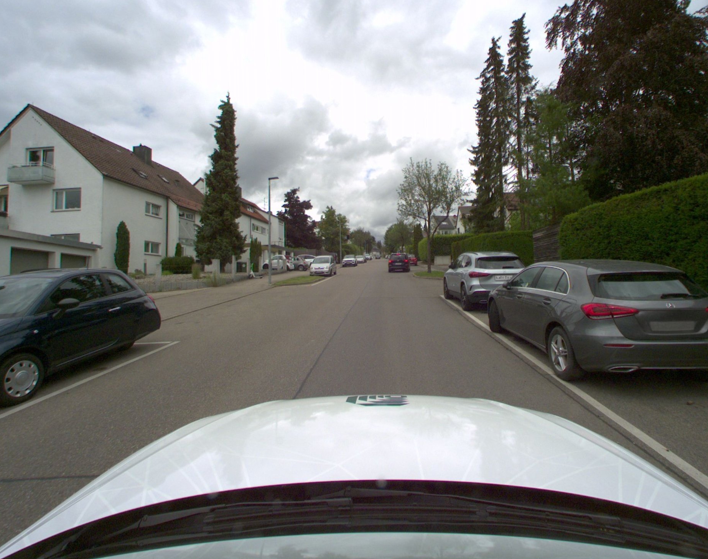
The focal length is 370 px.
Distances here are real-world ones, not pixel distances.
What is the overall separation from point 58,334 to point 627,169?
27.2 meters

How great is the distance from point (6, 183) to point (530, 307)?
31463 mm

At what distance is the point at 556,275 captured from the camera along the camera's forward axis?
196 inches

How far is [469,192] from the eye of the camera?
23.6 m

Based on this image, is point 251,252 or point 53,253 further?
point 251,252

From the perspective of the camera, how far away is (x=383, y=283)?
19.2 meters

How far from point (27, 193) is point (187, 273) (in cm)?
1046

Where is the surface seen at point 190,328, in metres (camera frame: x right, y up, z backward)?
(-3.77, -1.11, -8.94)

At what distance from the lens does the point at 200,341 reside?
737 cm

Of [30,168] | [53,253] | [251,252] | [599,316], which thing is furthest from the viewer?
[251,252]

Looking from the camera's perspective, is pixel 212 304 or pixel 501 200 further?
pixel 501 200

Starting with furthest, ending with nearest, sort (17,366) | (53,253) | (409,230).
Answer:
1. (409,230)
2. (53,253)
3. (17,366)

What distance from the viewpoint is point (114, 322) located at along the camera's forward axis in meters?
5.95

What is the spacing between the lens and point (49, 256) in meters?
16.6

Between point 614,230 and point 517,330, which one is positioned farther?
point 614,230

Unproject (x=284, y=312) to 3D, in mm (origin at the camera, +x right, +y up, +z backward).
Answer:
(-1932, -907, -10657)

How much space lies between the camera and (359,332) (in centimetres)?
750

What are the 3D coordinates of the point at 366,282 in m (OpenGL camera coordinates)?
(0.76, -0.14, -20.49)

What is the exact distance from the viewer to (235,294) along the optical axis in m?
16.5

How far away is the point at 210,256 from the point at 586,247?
21932mm

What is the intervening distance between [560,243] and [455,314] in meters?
4.76

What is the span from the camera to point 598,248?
30.1ft

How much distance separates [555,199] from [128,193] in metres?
26.3
